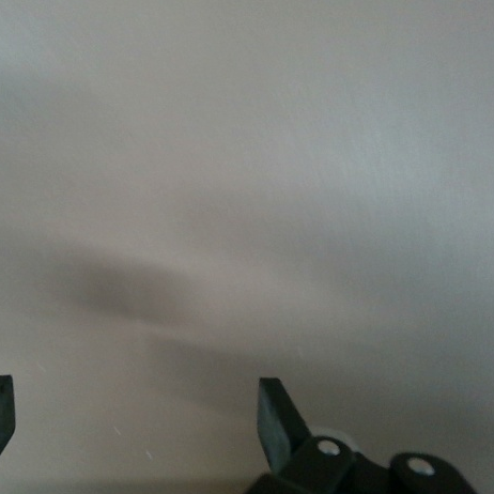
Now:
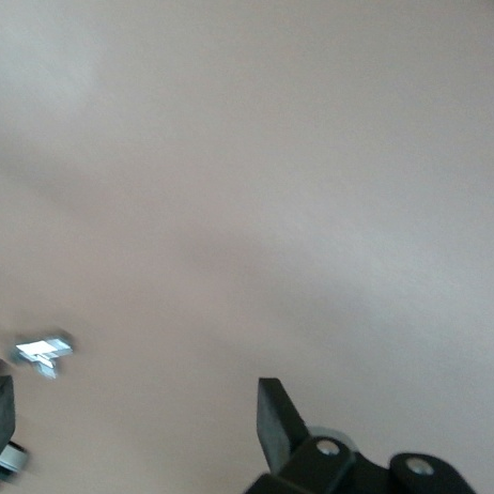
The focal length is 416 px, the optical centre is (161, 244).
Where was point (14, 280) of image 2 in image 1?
out of view
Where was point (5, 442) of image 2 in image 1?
on the gripper
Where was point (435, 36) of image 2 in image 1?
out of view
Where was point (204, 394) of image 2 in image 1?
[8, 322]
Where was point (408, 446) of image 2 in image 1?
[416, 332]
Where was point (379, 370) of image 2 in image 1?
[320, 196]
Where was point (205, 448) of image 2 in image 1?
[49, 418]
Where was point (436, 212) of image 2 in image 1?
out of view
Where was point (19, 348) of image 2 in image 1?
out of view
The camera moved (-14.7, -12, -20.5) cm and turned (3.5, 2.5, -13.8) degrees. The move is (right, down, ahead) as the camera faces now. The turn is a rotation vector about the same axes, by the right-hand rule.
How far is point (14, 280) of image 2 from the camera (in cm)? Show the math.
In image 1: out of view, so can't triangulate
Depth ≈ 40.9 cm
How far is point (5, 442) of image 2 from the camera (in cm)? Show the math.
In image 1: it moves with the camera, so can't triangulate
Depth ≈ 14.2 cm
